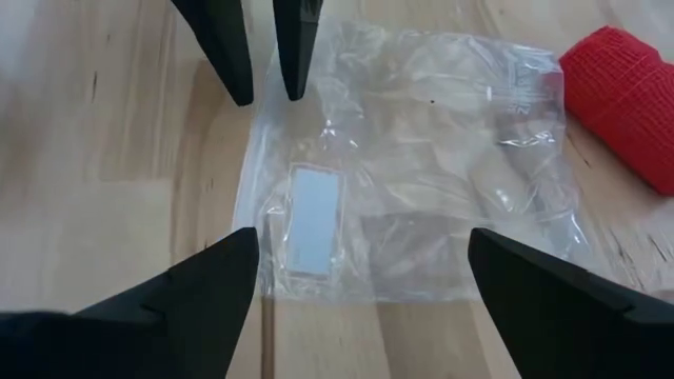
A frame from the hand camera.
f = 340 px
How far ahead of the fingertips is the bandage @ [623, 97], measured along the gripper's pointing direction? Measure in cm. It's 9.0 centimeters.
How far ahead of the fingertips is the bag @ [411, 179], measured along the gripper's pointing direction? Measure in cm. It's 6.6 centimeters.
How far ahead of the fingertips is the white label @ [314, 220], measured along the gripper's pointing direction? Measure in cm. It's 4.3 centimeters.
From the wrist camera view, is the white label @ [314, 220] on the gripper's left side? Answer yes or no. Yes.
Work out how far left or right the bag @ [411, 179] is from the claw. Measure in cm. 2.7 centimeters to the right, roughly.
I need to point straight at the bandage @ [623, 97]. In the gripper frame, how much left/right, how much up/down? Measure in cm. Shift 14.4 centimeters to the right and 3.7 centimeters up.
